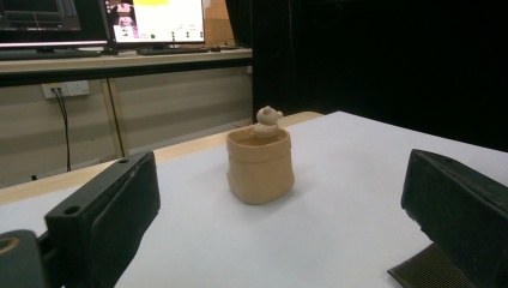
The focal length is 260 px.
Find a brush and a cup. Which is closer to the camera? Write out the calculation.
Brush: at (418, 273), depth ~ 21.6 cm
Cup: at (260, 165), depth ~ 28.6 cm
Compare the depths: 21.6 < 28.6
Closer to the camera: brush
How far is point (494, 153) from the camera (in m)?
0.452
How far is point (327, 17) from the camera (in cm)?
113.8
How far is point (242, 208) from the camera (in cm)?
30.3
